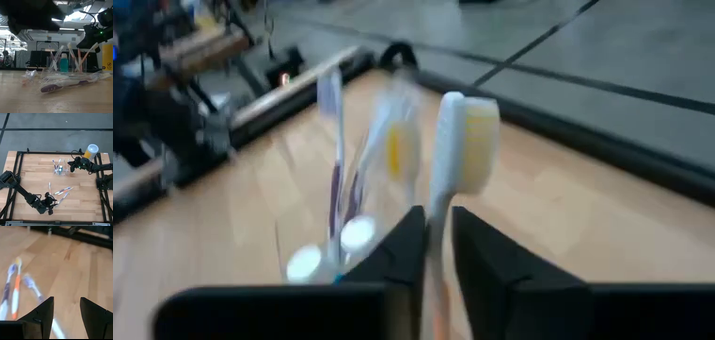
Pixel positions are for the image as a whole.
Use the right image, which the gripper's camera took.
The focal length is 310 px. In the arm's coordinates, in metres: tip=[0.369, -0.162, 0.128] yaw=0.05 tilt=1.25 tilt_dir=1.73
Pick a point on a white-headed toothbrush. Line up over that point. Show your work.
White-headed toothbrush: at (454, 150)
Spot straight below the gripper: (442, 219)
Error right in the picture ≈ 0.011 m
Error up in the picture ≈ -0.001 m
Picture right, in the arm's axes = (cos(yaw), sin(yaw)) = (cos(0.05), sin(0.05)) = (0.999, 0.050)
Picture up, in the arm's axes = (-sin(yaw), cos(yaw)) = (-0.050, 0.999)
Move = error right · picture right + error up · picture up = 0.011 · (0.999, 0.050) + (-0.001) · (-0.050, 0.999) = (0.011, 0.000) m
Goal = tip + move = (0.369, -0.162) + (0.011, 0.000) = (0.380, -0.162) m
Distance to move = √(0.011² + 0.000²) = 0.011 m
Lined up before the move (within 0.02 m)? 0.011 < 0.02, so yes
